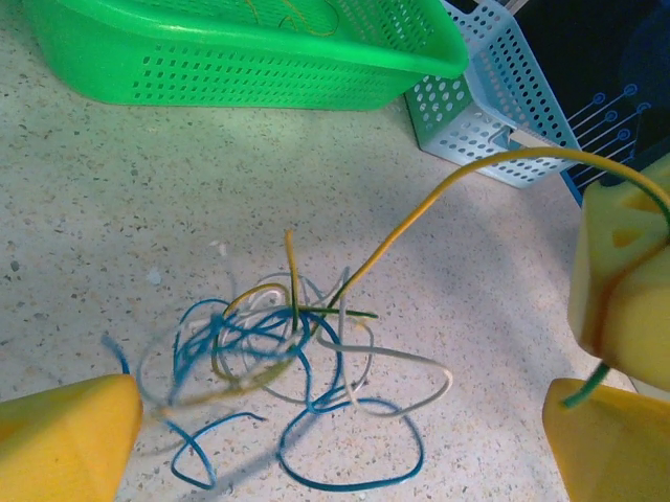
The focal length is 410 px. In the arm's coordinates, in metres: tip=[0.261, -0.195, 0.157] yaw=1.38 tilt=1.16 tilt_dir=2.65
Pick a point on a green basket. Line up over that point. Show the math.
Green basket: pixel (208, 64)
Spot straight below the gripper: (174, 462)
Gap right in the image ≈ -0.044 m (measured in the arm's xy plane; from this camera angle, the point appears right of the landing spot)
Gap up in the image ≈ 0.204 m
Image right, in the arm's axes = (cos(yaw), sin(yaw)) = (cos(1.38), sin(1.38)) = (0.190, 0.982)
Image up, in the arm's axes = (-sin(yaw), cos(yaw)) = (-0.982, 0.190)
Move = gap right × image right + gap up × image up = -0.044 × (0.190, 0.982) + 0.204 × (-0.982, 0.190) = (-0.209, -0.004) m
Target = tip + move = (0.261, -0.195) + (-0.209, -0.004) = (0.052, -0.199) m
Distance to move = √((-0.209)² + (-0.004)²) = 0.209 m
Already lined up (within 0.02 m)? 0.209 ≥ 0.02, so no
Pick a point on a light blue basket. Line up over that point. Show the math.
Light blue basket: pixel (477, 105)
Spot straight below the gripper: (174, 462)
Gap right in the image ≈ 0.191 m
Gap up in the image ≈ 0.311 m
Image right, in the arm's axes = (cos(yaw), sin(yaw)) = (cos(1.38), sin(1.38)) = (0.190, 0.982)
Image up, in the arm's axes = (-sin(yaw), cos(yaw)) = (-0.982, 0.190)
Move = gap right × image right + gap up × image up = 0.191 × (0.190, 0.982) + 0.311 × (-0.982, 0.190) = (-0.269, 0.247) m
Target = tip + move = (0.261, -0.195) + (-0.269, 0.247) = (-0.008, 0.052) m
Distance to move = √((-0.269)² + 0.247²) = 0.365 m
Already lined up (within 0.02 m)? 0.365 ≥ 0.02, so no
